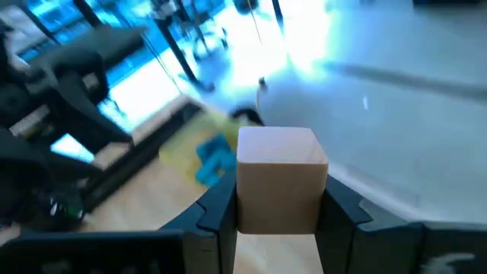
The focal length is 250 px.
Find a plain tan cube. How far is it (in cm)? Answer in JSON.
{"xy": [281, 157], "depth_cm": 8.2}
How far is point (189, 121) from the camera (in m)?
0.588
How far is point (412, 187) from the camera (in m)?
1.155
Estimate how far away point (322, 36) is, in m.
2.475
